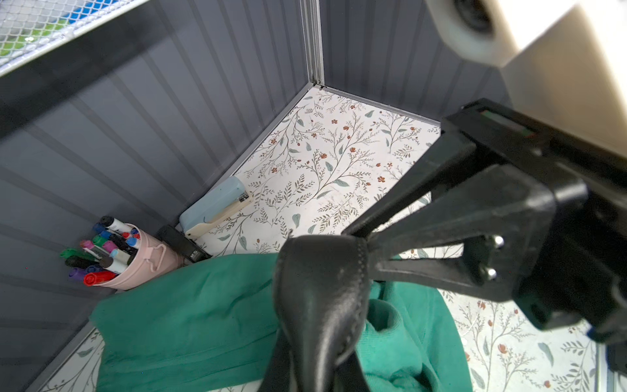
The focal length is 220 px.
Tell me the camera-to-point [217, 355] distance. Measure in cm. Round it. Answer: 35 centimeters.
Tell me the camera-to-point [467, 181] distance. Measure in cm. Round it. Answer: 9 centimeters.
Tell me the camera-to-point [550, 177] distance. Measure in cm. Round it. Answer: 8 centimeters.
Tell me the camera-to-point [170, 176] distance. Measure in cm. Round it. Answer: 46 centimeters.
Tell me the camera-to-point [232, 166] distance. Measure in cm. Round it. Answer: 57 centimeters.
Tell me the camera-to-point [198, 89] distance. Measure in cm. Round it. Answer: 44 centimeters.
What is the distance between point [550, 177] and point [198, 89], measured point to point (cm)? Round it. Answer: 51 centimeters.
